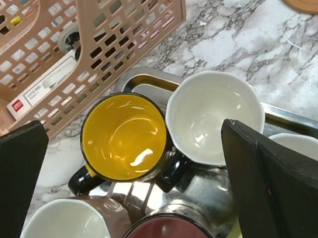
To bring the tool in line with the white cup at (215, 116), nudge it right.
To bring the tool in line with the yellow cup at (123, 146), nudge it left.
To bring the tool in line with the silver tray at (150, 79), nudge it right.
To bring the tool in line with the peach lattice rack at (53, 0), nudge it left.
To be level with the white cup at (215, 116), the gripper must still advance 0.084 meters.
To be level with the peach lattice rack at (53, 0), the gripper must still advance 0.214 meters.
